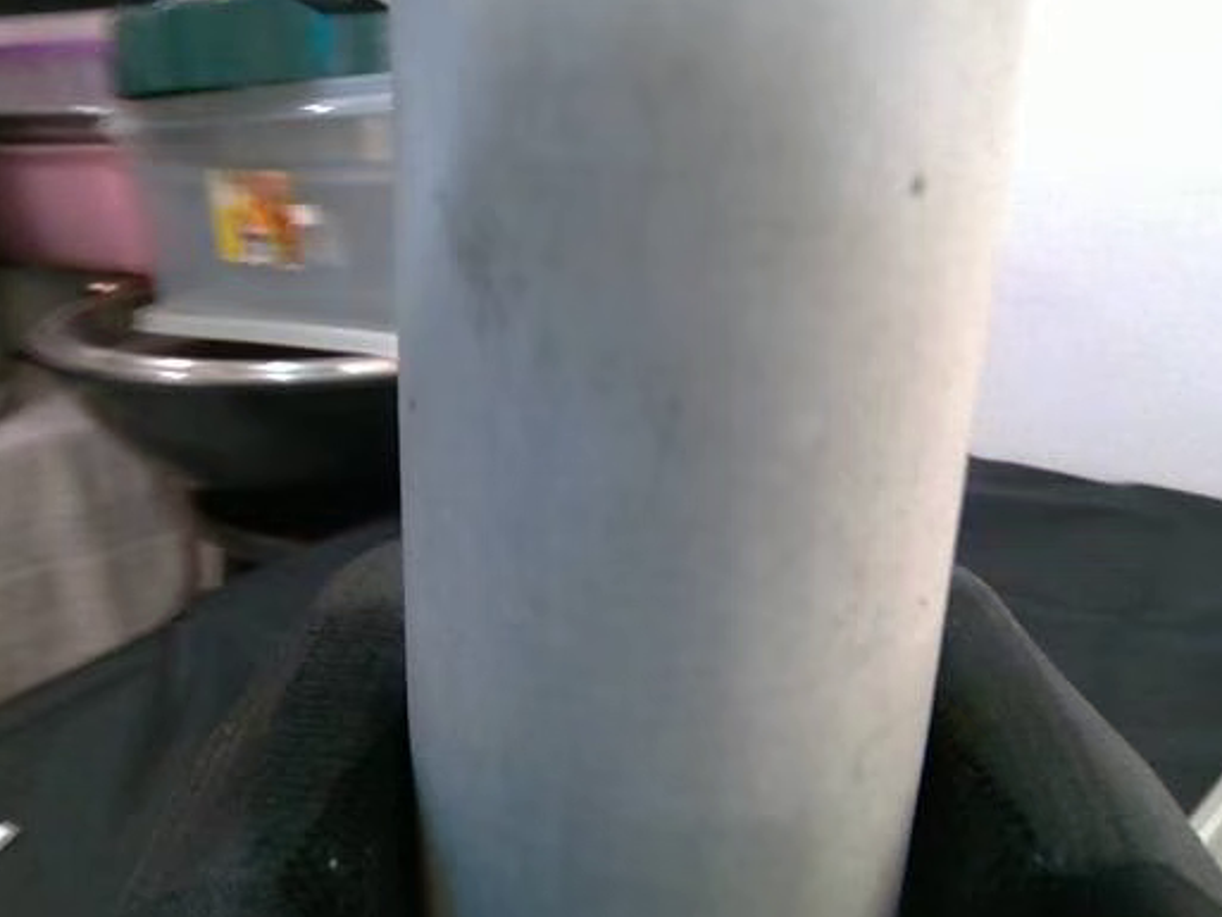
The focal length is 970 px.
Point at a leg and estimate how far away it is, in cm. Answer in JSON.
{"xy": [689, 451], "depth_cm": 5.1}
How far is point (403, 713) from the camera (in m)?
0.065
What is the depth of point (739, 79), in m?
0.048
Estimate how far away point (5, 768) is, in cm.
29.7
